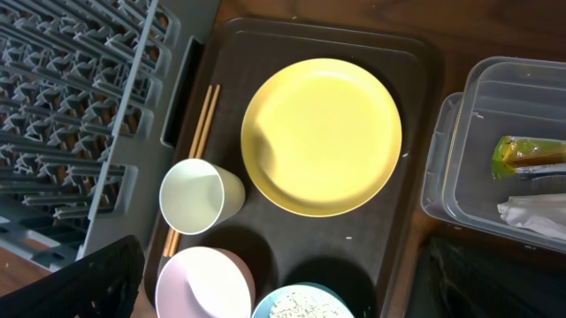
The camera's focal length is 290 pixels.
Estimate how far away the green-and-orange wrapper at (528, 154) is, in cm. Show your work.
Actual span ≈ 3.6 cm
Edge pixels: (528, 137), (528, 173)
Apparent span = 173 - 137 = 36 px
Distance from the camera = focal length × actual span / apparent span = 290 × 3.6 / 36 = 29.0 cm
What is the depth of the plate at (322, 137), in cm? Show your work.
Actual span ≈ 18.6 cm
Edge pixels: (240, 137), (401, 137)
Apparent span = 401 - 240 = 161 px
Distance from the camera = focal length × actual span / apparent span = 290 × 18.6 / 161 = 33.5 cm
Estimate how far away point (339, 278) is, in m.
0.33
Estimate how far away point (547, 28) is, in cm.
30.2
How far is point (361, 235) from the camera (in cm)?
32.5
